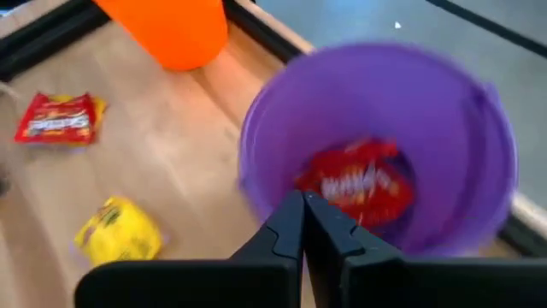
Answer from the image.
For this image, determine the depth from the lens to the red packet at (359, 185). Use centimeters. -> The depth is 22.9 cm.
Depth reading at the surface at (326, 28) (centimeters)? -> 156.8 cm, roughly.
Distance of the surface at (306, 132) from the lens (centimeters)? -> Close to 23.4 cm.
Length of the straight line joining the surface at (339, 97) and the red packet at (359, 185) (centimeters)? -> Approximately 7.4 cm.
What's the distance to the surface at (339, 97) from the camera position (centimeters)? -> The depth is 21.7 cm.
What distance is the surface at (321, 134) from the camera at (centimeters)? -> About 24.7 cm.
